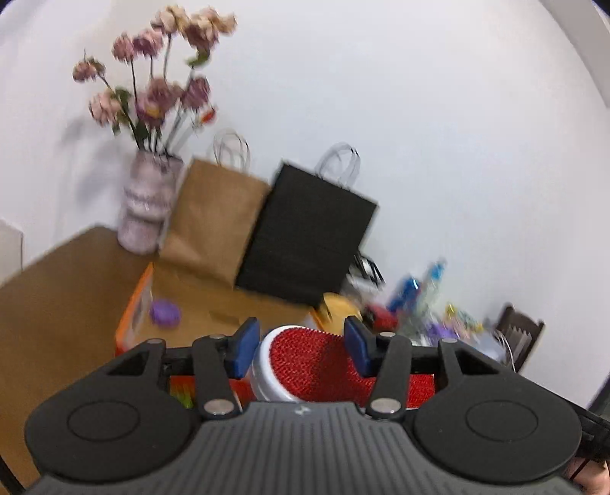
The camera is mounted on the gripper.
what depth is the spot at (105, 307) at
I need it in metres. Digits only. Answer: 0.383
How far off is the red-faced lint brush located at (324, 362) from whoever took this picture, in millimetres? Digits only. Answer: 131
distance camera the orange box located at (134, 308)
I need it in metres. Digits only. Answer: 0.327
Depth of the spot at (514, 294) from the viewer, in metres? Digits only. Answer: 1.015
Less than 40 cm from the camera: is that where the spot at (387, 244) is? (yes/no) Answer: No.
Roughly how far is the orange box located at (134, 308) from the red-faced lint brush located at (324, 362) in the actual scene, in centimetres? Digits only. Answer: 30.7
